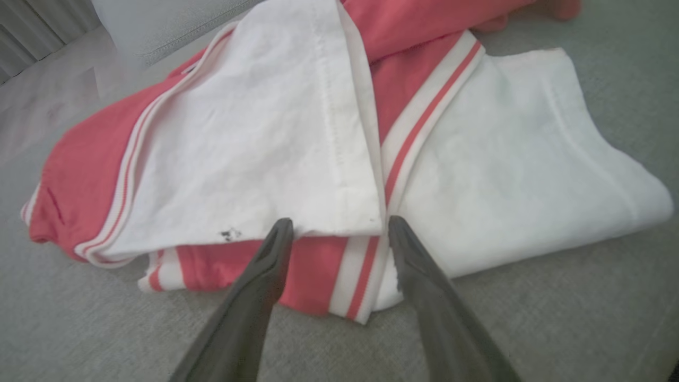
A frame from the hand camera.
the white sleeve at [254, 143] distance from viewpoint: 11.1 centimetres
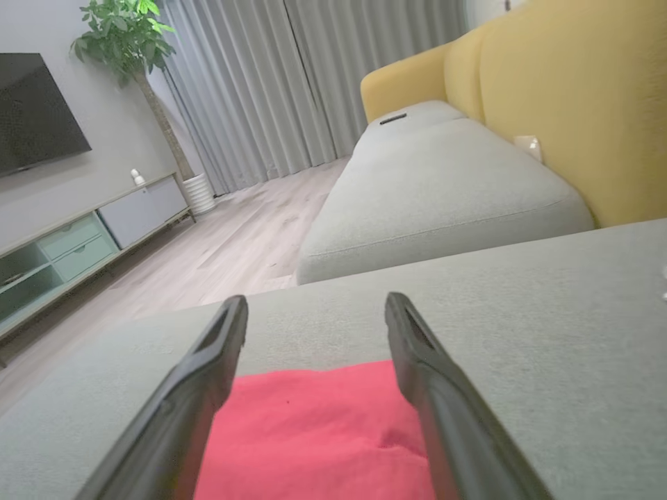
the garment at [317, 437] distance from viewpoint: 21.5 centimetres
